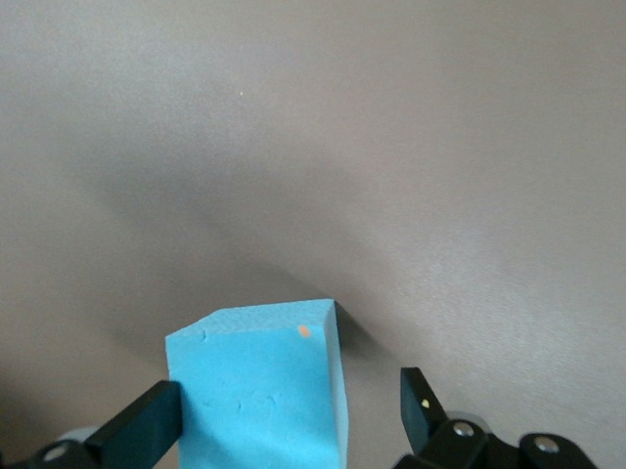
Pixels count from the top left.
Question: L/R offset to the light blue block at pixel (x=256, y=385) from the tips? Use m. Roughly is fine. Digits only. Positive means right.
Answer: -0.01

